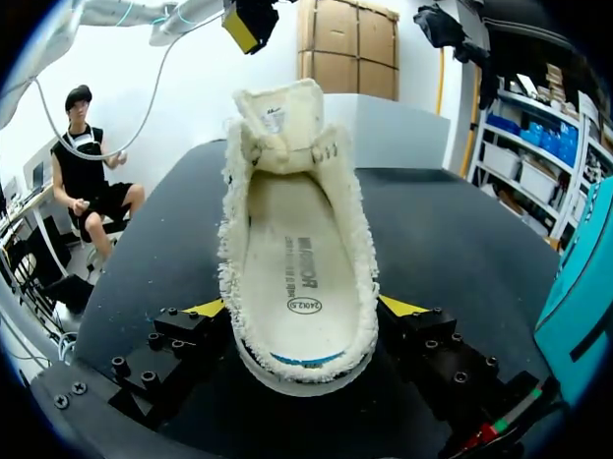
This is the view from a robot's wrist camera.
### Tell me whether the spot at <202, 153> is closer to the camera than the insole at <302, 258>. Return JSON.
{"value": false}

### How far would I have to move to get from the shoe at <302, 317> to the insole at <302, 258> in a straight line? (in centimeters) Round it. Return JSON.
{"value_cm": 4}

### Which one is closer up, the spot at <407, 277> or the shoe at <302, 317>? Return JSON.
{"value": "shoe at <302, 317>"}

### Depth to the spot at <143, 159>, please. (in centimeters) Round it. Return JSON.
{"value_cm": 123}

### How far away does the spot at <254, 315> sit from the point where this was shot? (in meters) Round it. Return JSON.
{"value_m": 0.09}

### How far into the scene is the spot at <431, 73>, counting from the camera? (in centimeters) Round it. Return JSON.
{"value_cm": 124}

